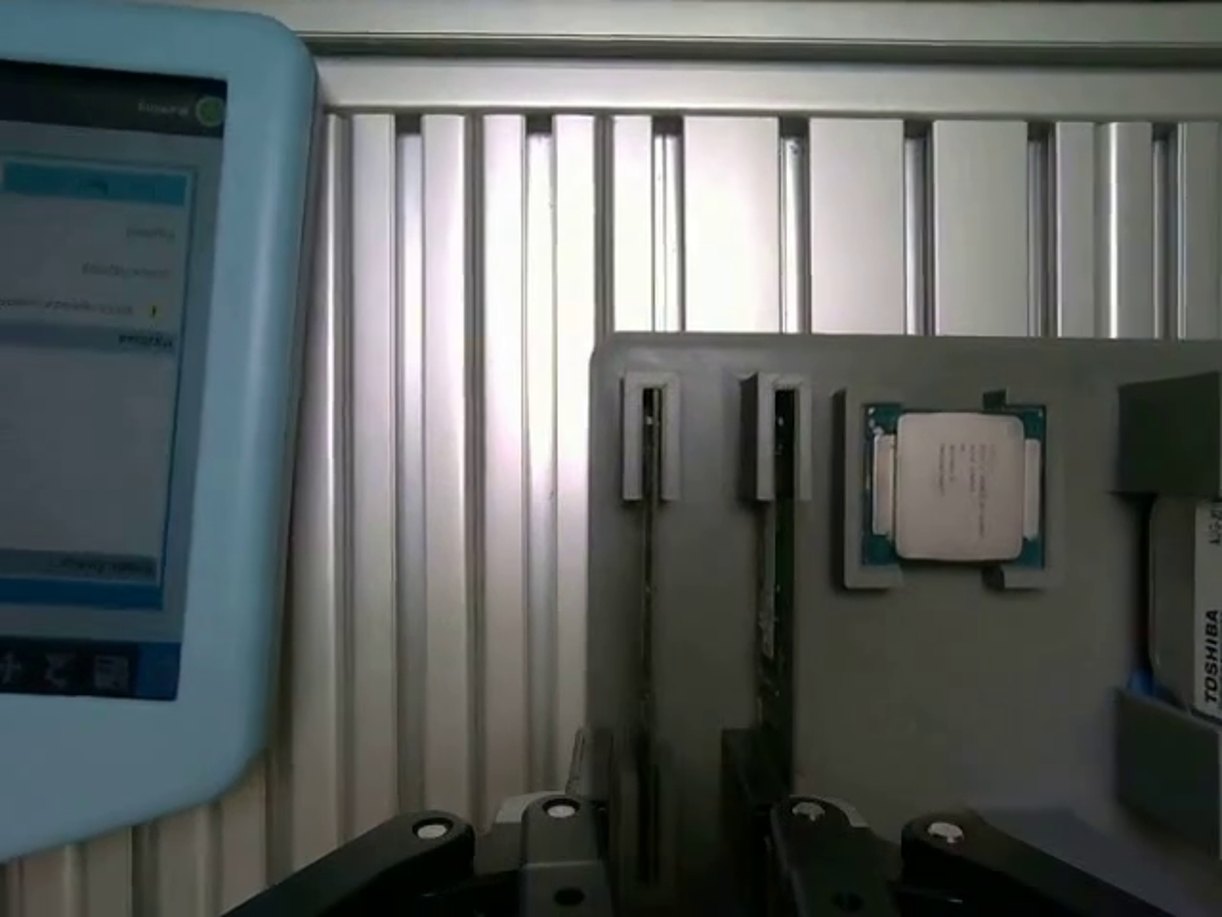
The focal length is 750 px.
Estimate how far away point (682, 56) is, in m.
0.24
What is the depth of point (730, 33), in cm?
23.4
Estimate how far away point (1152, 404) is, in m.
0.21
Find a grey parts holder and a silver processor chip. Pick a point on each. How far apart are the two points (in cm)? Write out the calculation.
Grey parts holder: at (948, 688), depth ≈ 22.8 cm
Silver processor chip: at (961, 459), depth ≈ 21.4 cm
Offset across the image ≈ 7.0 cm
Depth offset = 22.8 - 21.4 = 1.4 cm
Straight-line distance = √(offset across the image² + depth offset²) = √(7.0² + 1.4²) = 7.1 cm
